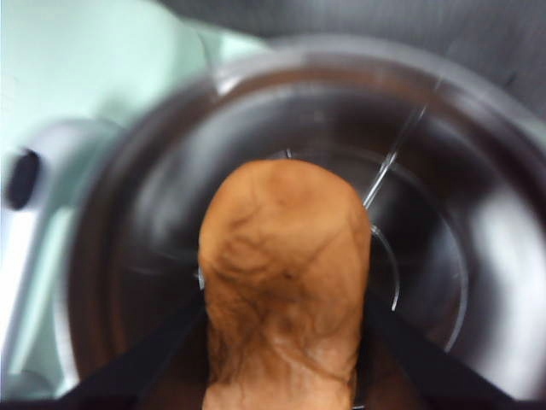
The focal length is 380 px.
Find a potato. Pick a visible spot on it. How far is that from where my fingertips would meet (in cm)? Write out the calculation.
Where the fingertips would meet: pixel (283, 296), depth ≈ 12.3 cm
Potato: pixel (286, 283), depth ≈ 9.4 cm
Forward = object depth − fingertip depth = 9.4 − 12.3 = -2.9 cm
Right of the fingertips ≈ 0.1 cm
Down from the fingertips ≈ -1.0 cm
Distance = √(forward² + right² + down²) = √((-2.9)² + 0.1² + (-1.0)²) = 3.1 cm
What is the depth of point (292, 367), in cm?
9.0
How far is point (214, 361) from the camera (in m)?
0.094
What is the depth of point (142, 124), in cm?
12.7
